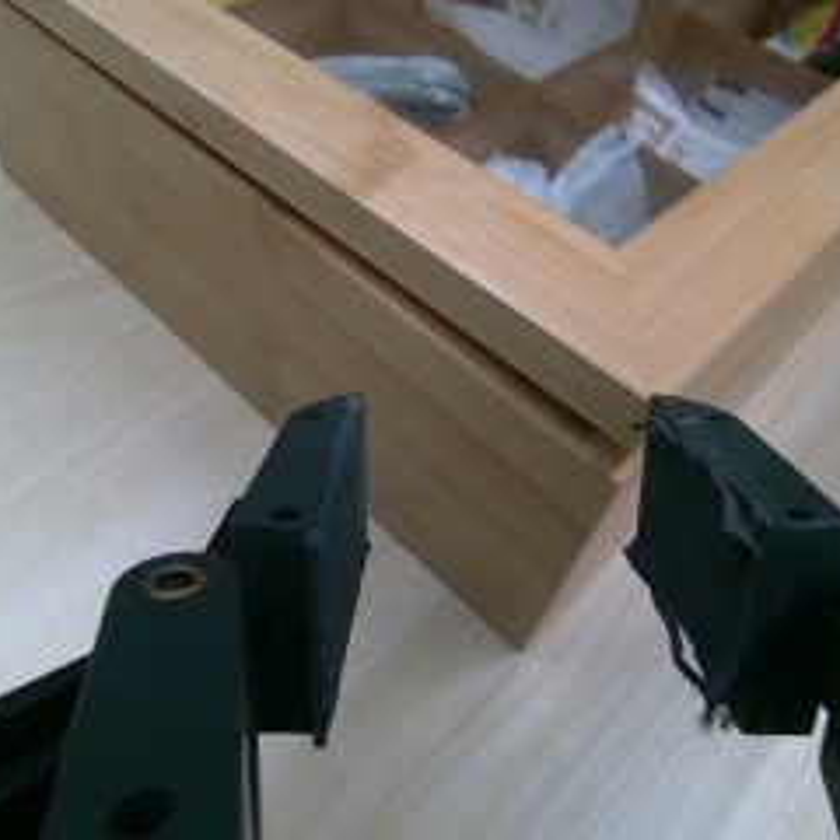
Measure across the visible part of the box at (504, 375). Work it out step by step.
Physical span ≈ 13.8 cm
Opposite edges: (504, 68), (504, 635)
Span in the image = 635 − 68 = 567 px
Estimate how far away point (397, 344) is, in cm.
14.1
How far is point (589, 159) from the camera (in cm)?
15.7
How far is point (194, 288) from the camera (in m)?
0.19
